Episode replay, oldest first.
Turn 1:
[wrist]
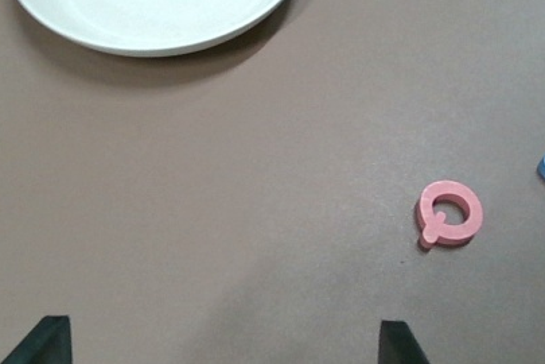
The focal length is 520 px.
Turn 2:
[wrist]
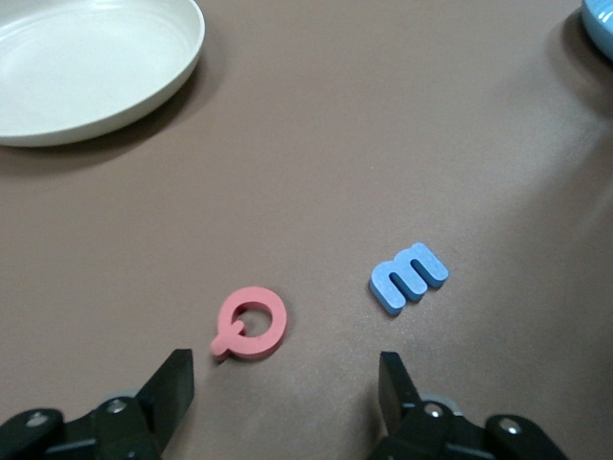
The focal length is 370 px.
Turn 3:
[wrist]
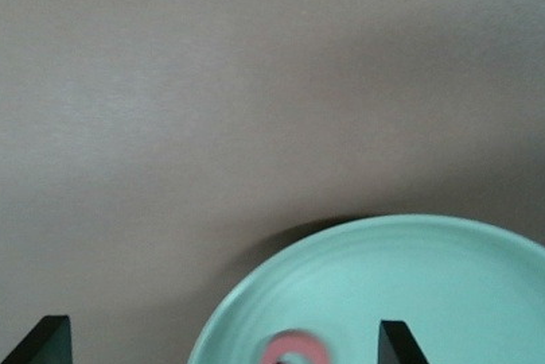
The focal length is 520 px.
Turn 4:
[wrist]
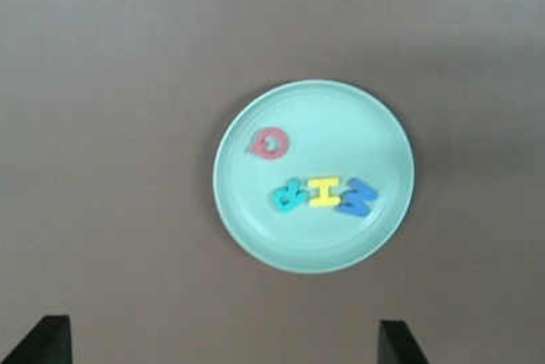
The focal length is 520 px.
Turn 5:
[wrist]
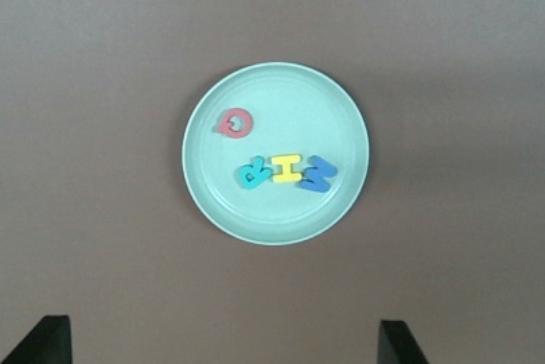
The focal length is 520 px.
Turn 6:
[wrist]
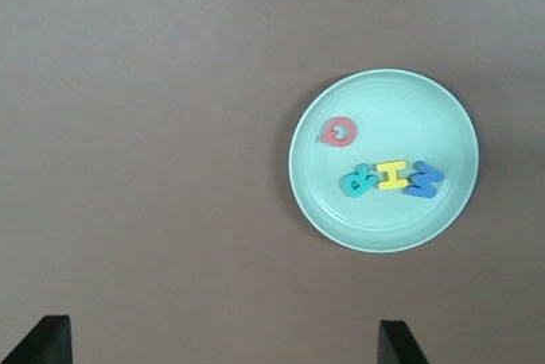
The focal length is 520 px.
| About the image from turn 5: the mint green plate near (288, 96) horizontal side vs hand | right |
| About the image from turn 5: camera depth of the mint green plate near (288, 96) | 564 mm |
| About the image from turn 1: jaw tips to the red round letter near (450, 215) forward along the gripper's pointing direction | 108 mm |
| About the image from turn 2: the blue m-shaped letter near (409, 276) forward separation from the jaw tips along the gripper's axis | 21 mm |
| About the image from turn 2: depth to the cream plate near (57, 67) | 284 mm |
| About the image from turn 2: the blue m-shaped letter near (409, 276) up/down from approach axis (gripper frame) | 40 mm up |
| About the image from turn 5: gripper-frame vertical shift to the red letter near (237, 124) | 53 mm up |
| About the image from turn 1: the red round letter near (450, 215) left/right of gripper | right |
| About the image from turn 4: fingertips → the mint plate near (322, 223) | 396 mm |
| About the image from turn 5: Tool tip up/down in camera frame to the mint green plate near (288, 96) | up |
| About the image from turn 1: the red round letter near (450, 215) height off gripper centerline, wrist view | 18 mm up |
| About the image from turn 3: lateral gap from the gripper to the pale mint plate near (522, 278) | 123 mm right |
